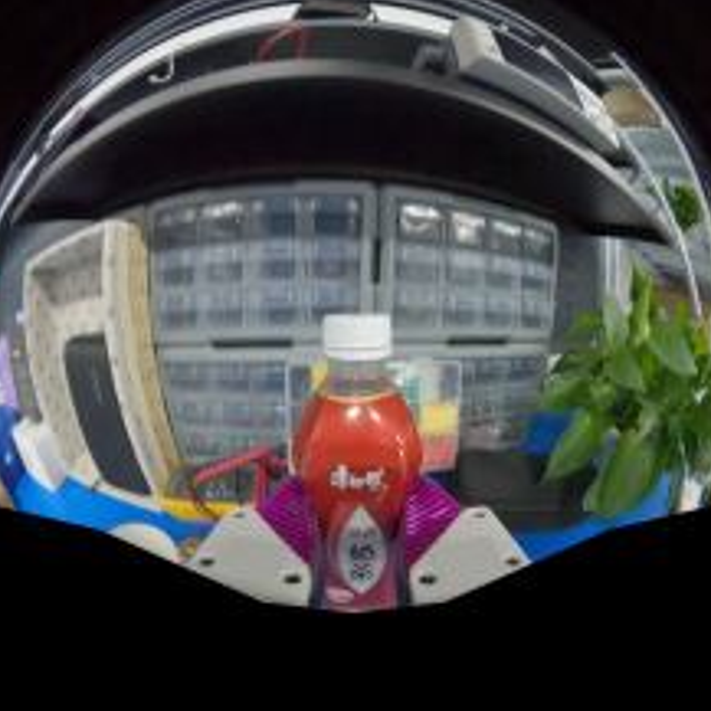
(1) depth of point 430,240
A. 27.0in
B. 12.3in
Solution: B
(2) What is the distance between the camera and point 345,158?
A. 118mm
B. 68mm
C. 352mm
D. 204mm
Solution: C
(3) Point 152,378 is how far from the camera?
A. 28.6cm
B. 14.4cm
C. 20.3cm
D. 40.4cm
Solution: A
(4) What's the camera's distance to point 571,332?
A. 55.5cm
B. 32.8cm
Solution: B
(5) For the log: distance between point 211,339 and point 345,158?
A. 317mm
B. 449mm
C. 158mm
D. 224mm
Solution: A
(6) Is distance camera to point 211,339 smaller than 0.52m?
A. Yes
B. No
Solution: A
